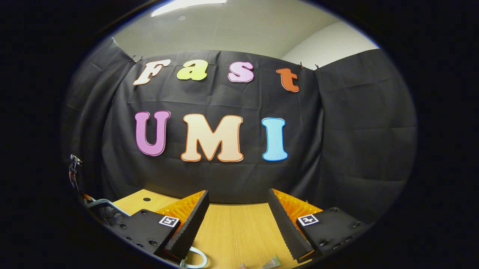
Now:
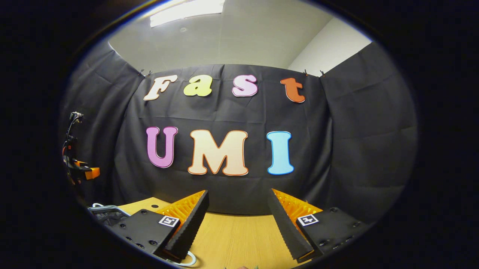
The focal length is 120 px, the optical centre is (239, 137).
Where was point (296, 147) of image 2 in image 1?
[290, 134]
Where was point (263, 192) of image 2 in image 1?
[258, 180]
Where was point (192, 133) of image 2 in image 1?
[185, 118]
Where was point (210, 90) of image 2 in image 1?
[205, 74]
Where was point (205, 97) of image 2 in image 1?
[199, 81]
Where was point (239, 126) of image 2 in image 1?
[234, 111]
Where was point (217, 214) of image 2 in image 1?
[213, 204]
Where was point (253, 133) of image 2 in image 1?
[249, 119]
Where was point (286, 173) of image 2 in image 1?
[280, 159]
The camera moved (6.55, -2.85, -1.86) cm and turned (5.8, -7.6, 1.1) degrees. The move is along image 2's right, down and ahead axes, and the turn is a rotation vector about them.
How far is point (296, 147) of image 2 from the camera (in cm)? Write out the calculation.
Same point in image 1: (290, 134)
Lens distortion: too large to triangulate
Depth ≈ 74.1 cm
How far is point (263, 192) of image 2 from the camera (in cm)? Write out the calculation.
Same point in image 1: (258, 180)
Lens distortion: too large to triangulate
Depth ≈ 66.3 cm
